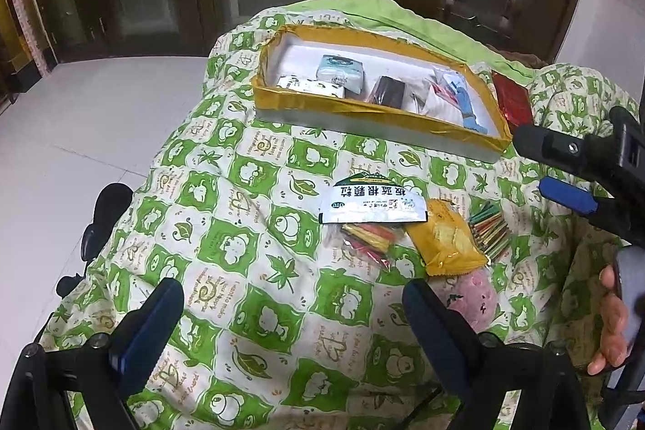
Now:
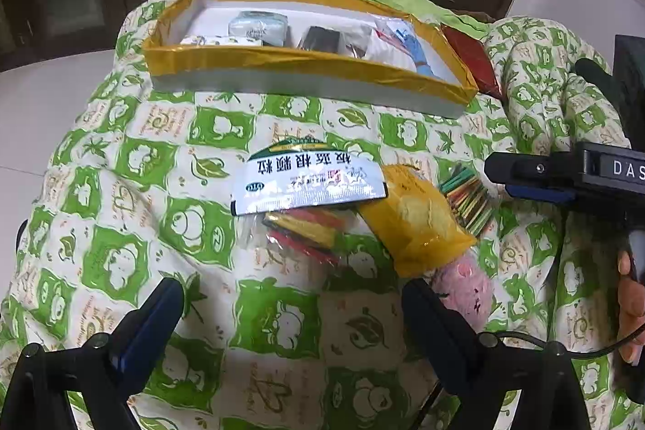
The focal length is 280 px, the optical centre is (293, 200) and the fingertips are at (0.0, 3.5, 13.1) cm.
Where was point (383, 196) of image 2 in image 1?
[424, 220]
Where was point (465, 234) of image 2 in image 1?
[479, 254]
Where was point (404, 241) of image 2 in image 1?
[434, 253]
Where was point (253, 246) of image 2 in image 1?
[332, 246]
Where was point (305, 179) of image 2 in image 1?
[373, 203]
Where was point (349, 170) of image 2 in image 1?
[403, 201]
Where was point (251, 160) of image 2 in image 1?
[336, 186]
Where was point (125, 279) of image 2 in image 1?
[237, 257]
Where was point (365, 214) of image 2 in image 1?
[410, 232]
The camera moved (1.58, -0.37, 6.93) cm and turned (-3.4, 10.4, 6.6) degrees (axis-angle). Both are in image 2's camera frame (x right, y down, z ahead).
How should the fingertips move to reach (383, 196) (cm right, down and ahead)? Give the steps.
Same point in image 1: (424, 220)
Lens distortion: too large to triangulate
Depth by eye ≈ 13.9 cm
Right of the camera = (x - centre x) · depth / focal length = (383 - 293) · 13.9 / 280 = 4.5 cm
Down from the camera = (y - centre y) · depth / focal length = (196 - 200) · 13.9 / 280 = -0.2 cm
From the fingertips = (right, down, depth) - fingertips = (4.5, -0.2, 13.9) - (0.0, 3.5, 13.1) = (4.5, -3.7, 0.8) cm
Between the fingers? no
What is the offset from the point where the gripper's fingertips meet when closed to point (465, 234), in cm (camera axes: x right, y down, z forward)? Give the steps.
Same point in image 1: (479, 254)
Lens distortion: too large to triangulate
Depth by eye ≈ 13.6 cm
Right of the camera ≈ 9.7 cm
Down from the camera ≈ 1.9 cm
From the fingertips = (right, down, depth) - fingertips = (9.7, 1.9, 13.6) - (0.0, 3.5, 13.1) = (9.7, -1.6, 0.5) cm
Between the fingers? no
